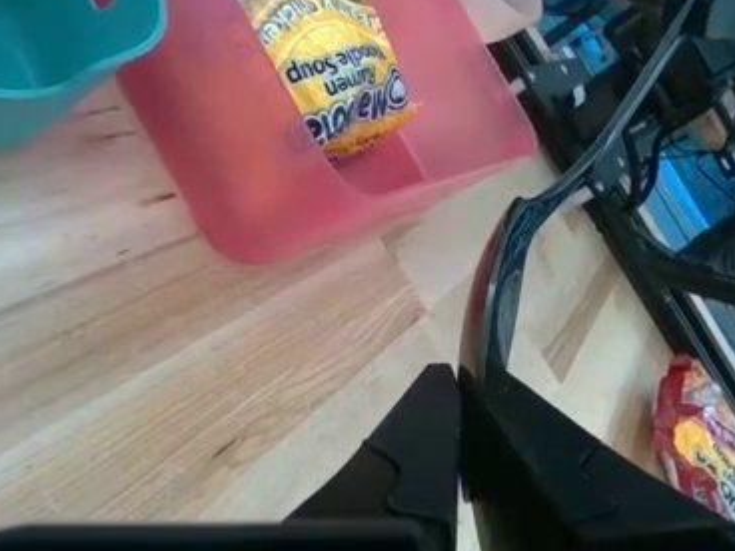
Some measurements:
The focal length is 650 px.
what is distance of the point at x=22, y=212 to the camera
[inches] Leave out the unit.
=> 8
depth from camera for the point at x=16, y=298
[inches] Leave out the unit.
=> 7
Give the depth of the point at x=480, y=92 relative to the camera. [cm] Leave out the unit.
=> 35
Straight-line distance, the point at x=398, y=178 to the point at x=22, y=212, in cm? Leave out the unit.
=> 20
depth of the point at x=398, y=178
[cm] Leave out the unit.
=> 35
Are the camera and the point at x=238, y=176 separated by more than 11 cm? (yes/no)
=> yes
